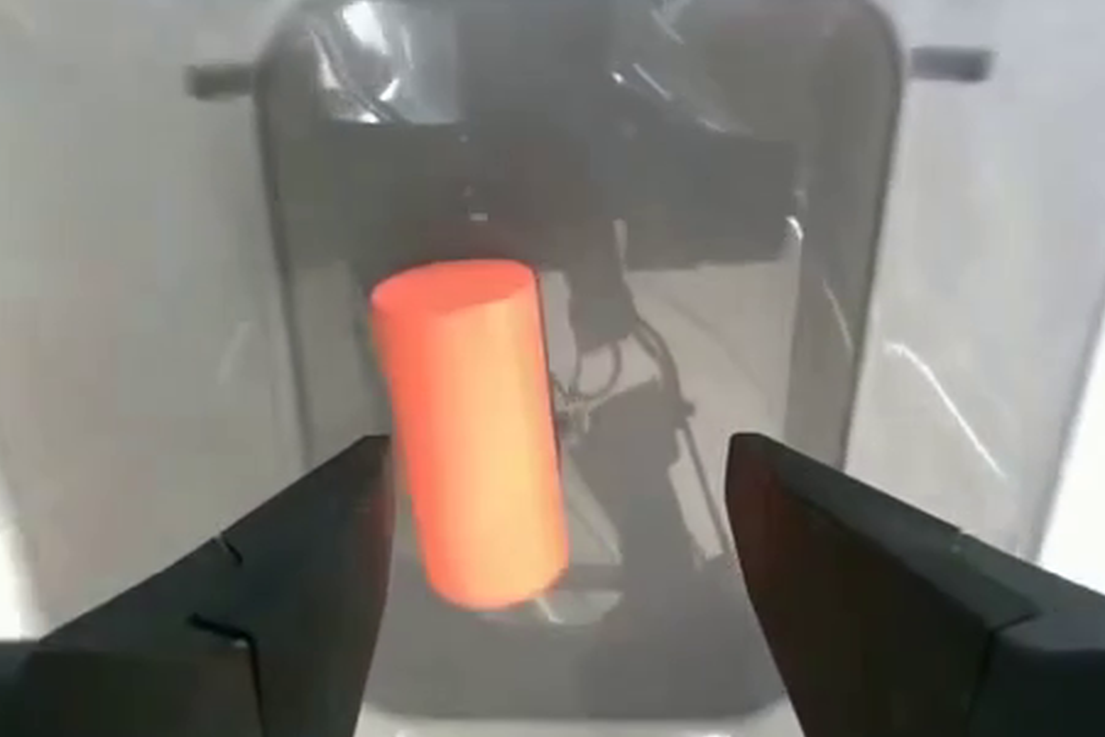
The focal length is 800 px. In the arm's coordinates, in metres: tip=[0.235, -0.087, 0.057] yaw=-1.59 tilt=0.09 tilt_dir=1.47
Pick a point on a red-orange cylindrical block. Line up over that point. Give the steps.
Red-orange cylindrical block: at (491, 503)
Going straight down, the gripper lands at: (580, 325)
Error right in the image ≈ -0.015 m
Error up in the image ≈ -0.017 m
Image right, in the arm's axes = (cos(yaw), sin(yaw)) = (cos(-1.59), sin(-1.59)) = (-0.019, -1.000)
Image up, in the arm's axes = (-sin(yaw), cos(yaw)) = (1.000, -0.019)
Move = error right × image right + error up × image up = -0.015 × (-0.019, -1.000) + (-0.017) × (1.000, -0.019) = (-0.017, 0.015) m
Target = tip + move = (0.235, -0.087) + (-0.017, 0.015) = (0.218, -0.072) m
Distance to move = √((-0.017)² + 0.015²) = 0.023 m
Lined up before moving (within 0.02 m)? 0.023 ≥ 0.02, so no
